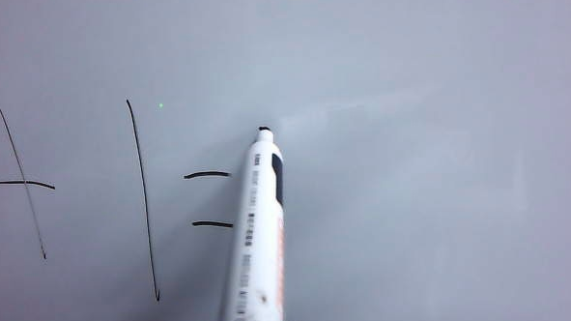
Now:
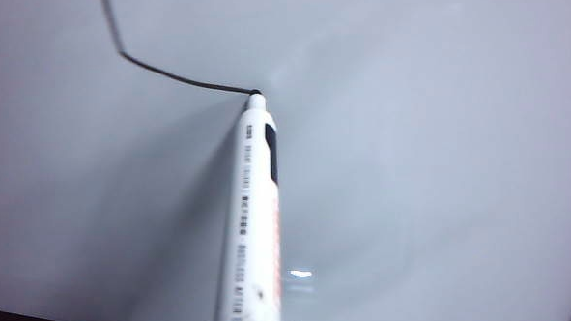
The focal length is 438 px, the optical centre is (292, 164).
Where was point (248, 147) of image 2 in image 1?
moved
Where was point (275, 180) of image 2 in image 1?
moved
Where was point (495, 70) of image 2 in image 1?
out of view
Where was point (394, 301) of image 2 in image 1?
out of view
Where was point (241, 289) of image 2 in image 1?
moved
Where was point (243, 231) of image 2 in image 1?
moved
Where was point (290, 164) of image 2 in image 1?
out of view
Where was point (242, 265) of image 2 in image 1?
moved
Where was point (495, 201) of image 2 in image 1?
out of view
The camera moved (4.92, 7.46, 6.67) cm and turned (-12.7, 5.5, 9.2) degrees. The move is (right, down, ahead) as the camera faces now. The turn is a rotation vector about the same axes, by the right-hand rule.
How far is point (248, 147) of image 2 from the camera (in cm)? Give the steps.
Same point in image 1: it moved, so can't triangulate
Estimated depth ≈ 14.2 cm
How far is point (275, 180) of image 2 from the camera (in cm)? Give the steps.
Same point in image 1: it moved, so can't triangulate
Estimated depth ≈ 13.7 cm
